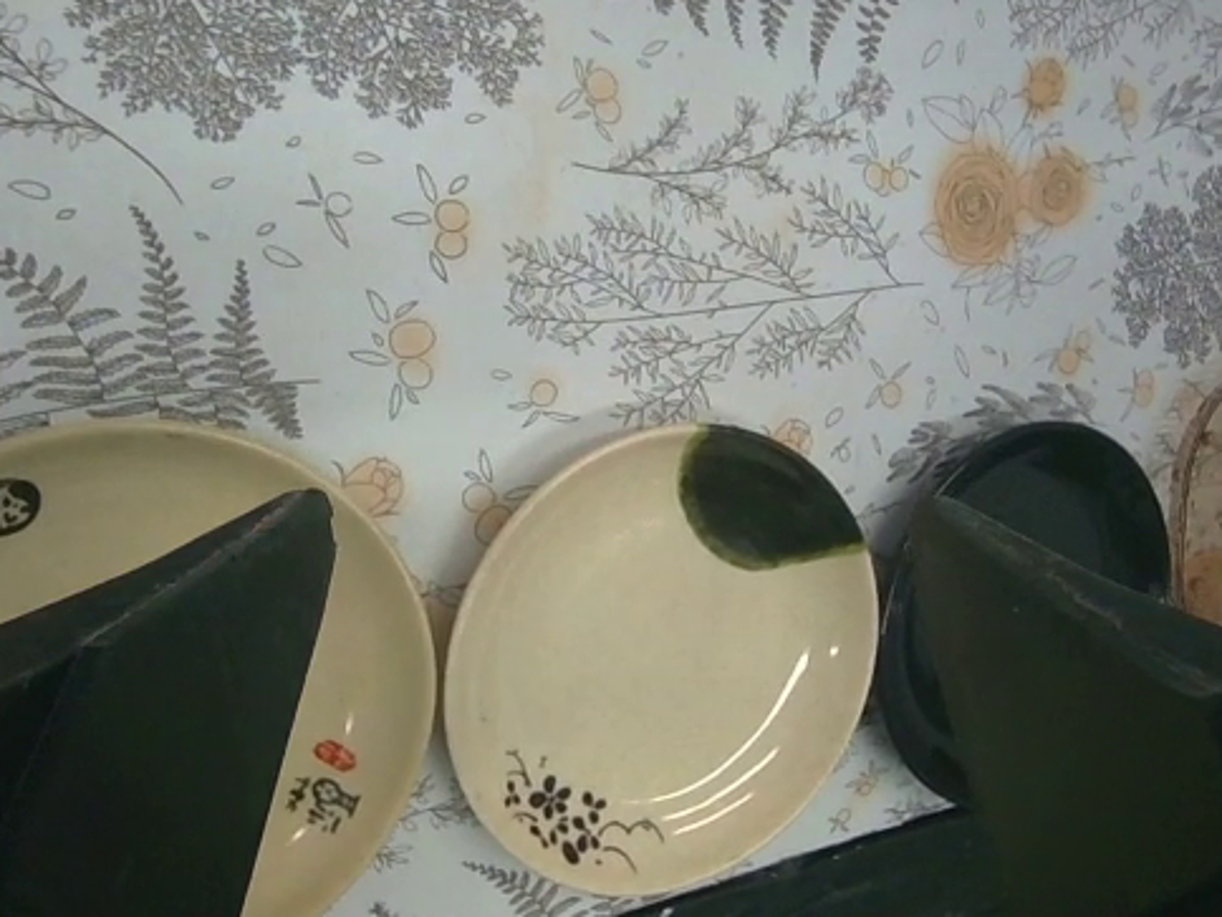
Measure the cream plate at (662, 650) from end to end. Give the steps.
True span ≈ 14.9 cm
Edge pixels: (540, 869), (782, 446)
Span in pixels = √((782 − 540)² + (869 − 446)²) = 487 px
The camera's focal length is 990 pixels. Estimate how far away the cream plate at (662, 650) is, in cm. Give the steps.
Depth = focal length × true span ÷ span in pixels = 990 × 14.9 ÷ 487 = 30.3 cm
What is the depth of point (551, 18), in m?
0.287
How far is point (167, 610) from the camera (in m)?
0.099
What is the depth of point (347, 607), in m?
0.274
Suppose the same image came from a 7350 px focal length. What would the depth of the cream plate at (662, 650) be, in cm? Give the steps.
Depth = focal length × true span ÷ span in pixels = 7350 × 14.9 ÷ 487 = 224.9 cm
